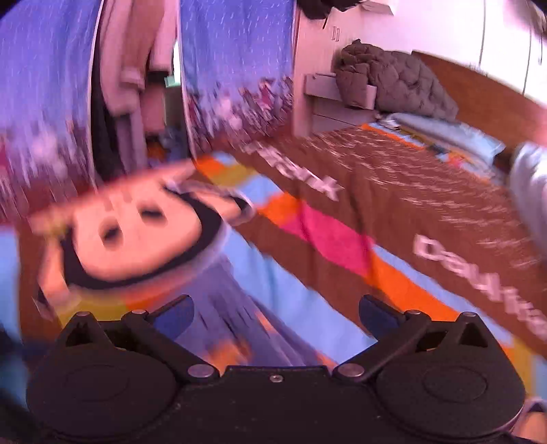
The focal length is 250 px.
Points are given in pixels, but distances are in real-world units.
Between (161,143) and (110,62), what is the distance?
48.3 centimetres

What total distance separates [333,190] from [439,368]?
0.455 meters

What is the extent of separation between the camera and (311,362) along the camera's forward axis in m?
0.204

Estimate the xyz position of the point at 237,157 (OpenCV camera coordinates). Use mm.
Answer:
(-84, -166, 527)

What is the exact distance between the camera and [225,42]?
2.514 ft

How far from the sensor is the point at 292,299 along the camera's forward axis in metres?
0.268

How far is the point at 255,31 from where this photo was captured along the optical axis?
0.812m

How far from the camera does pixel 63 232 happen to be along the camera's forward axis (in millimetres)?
269

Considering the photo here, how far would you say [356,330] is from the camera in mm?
243

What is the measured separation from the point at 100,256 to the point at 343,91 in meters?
1.244

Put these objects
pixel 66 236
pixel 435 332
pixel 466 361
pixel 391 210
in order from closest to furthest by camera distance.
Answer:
pixel 466 361
pixel 435 332
pixel 66 236
pixel 391 210

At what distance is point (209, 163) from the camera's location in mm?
492

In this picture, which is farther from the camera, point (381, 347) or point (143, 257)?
point (143, 257)

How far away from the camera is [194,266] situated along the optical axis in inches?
11.21

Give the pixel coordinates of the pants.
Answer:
(222,307)

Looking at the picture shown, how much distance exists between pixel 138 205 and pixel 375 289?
1.152 feet

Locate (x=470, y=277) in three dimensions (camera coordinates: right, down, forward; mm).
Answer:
(307, 67, 317)

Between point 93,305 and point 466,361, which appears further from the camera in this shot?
point 93,305
